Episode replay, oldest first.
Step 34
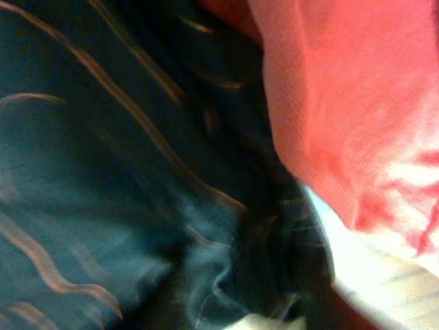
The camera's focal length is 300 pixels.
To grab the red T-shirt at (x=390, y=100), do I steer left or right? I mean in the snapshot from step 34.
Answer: right
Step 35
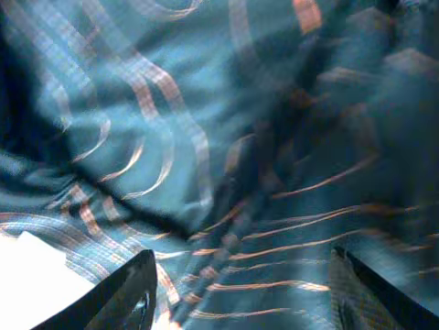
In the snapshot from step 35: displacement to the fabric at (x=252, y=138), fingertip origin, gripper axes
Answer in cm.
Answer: right 0 cm, up 3 cm, forward 3 cm
